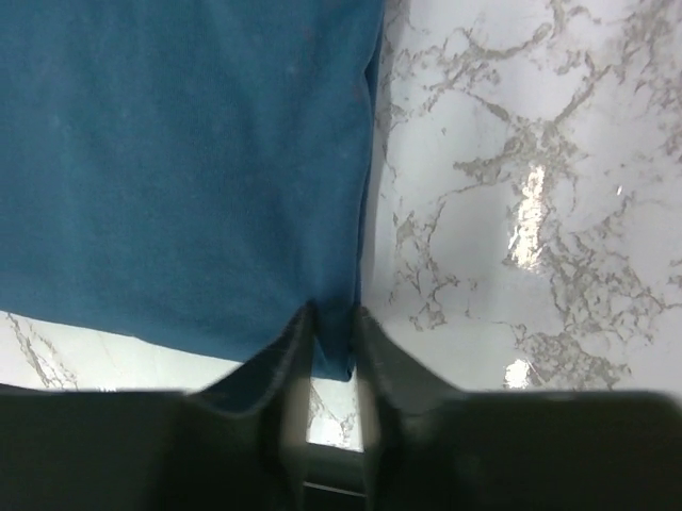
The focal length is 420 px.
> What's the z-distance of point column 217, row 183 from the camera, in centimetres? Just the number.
14.9
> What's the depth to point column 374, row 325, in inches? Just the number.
4.8
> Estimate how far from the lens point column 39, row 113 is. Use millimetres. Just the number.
162
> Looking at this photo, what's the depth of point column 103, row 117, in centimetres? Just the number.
15.4
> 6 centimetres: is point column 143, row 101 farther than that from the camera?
yes
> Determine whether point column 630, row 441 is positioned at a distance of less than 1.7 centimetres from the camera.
no
